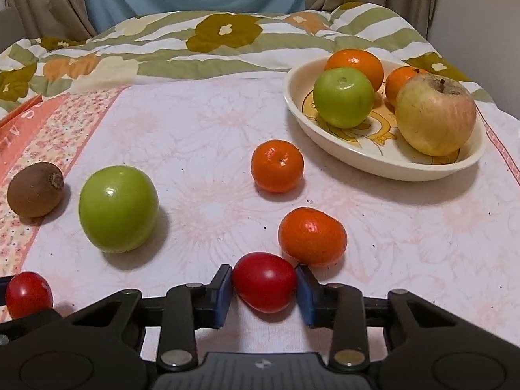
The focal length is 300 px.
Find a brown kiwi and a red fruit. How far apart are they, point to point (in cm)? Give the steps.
Brown kiwi: at (35, 192), depth ≈ 18.4 cm
Red fruit: at (265, 281), depth ≈ 12.8 cm
Offset in the image plane ≈ 18.8 cm
Depth offset = 18.4 − 12.8 = 5.6 cm
Distance = √(offset in the image plane² + depth offset²) = √(18.8² + 5.6²) = 19.6 cm
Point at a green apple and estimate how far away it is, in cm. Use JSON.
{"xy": [118, 206], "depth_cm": 15.6}
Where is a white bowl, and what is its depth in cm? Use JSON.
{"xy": [359, 151], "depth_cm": 18.7}
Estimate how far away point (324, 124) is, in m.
0.257
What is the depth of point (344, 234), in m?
0.160
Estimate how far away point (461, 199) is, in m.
0.204
